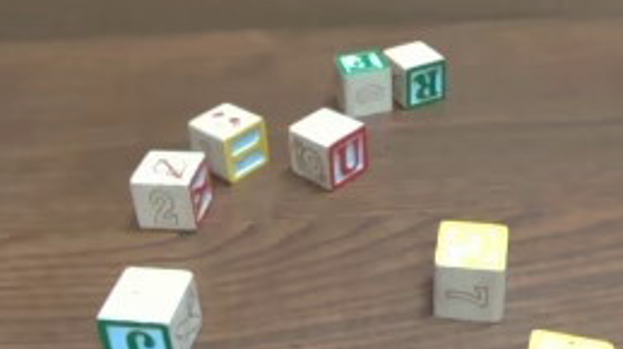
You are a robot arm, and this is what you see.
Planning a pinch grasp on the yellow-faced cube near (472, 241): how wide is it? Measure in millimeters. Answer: around 28 mm
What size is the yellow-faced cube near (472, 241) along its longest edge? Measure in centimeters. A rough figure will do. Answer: around 4 cm
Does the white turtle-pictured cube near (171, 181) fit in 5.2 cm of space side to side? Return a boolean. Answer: true
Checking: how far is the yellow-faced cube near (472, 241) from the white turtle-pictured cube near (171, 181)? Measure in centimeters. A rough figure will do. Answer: around 15 cm
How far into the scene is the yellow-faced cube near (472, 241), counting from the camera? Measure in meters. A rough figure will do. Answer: around 0.34 m
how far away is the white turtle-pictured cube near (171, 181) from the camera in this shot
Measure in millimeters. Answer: around 382 mm
